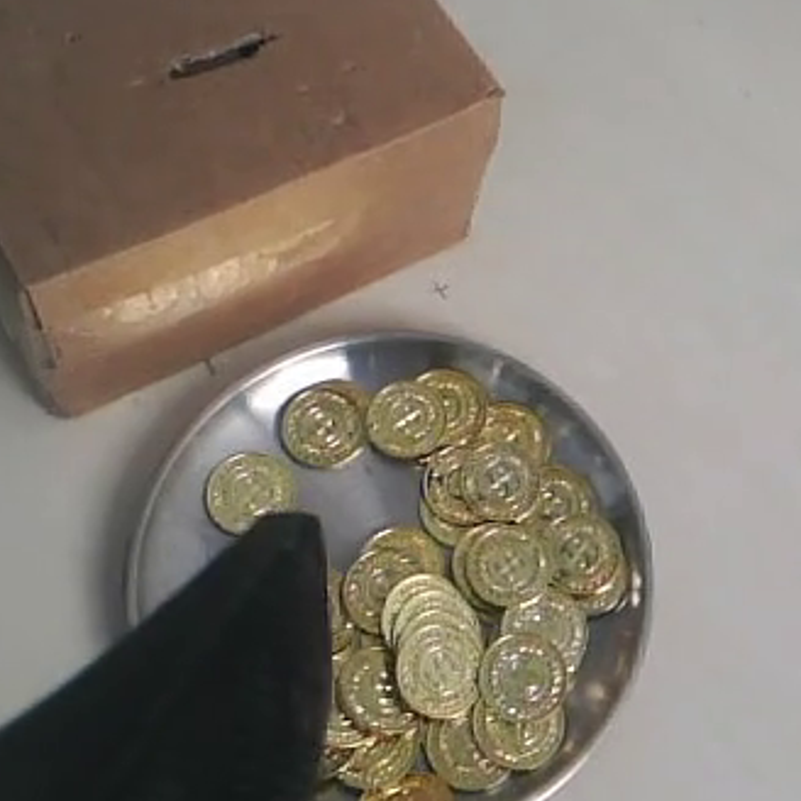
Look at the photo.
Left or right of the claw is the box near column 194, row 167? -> left
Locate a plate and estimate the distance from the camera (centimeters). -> column 174, row 528, 46.9 cm
